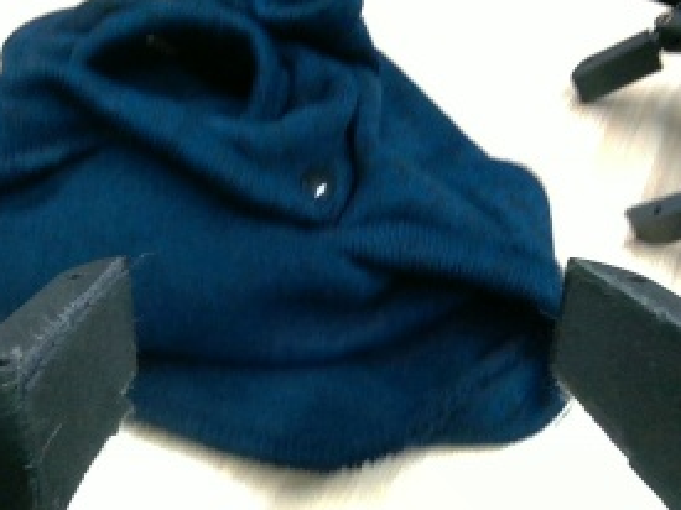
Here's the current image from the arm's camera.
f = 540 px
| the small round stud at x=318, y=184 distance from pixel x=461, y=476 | 107 millimetres |
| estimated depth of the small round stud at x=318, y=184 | 184 millimetres |
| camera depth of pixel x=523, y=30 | 343 millimetres |
